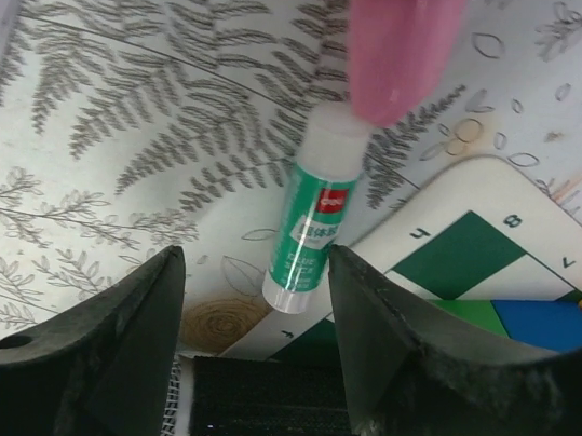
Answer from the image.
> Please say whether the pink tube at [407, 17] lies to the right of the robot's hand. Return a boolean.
True
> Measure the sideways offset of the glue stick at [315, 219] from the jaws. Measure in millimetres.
18 millimetres right
